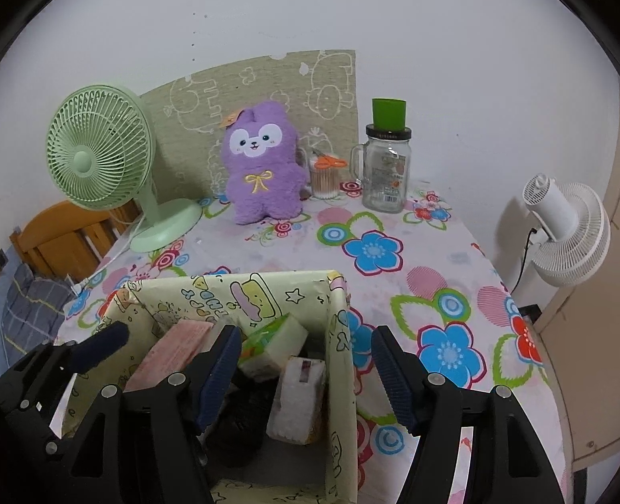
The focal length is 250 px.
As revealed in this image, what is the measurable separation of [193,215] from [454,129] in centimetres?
57.8

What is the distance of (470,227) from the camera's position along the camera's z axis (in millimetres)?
579

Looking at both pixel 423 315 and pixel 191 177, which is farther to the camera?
pixel 191 177

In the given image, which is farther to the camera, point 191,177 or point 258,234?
point 191,177

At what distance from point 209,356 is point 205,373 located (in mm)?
12

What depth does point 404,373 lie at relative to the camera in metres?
0.078

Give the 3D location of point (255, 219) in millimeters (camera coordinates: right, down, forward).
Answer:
(-91, -56, 405)

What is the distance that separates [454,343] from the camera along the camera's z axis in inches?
8.23

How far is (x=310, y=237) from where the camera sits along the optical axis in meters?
0.364

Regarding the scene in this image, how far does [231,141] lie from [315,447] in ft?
1.433

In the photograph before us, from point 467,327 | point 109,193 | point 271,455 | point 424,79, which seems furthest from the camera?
point 424,79

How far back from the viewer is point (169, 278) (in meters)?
0.176

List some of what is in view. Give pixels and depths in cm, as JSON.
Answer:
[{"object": "floral tablecloth", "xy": [447, 249], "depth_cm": 31.8}]

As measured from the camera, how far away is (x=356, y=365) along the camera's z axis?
0.682 ft

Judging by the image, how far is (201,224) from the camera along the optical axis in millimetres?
434

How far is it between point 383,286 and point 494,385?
173 millimetres

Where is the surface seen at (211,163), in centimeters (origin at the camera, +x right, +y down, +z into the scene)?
(-21.1, -19.5, 48.0)

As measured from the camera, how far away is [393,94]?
0.389 m
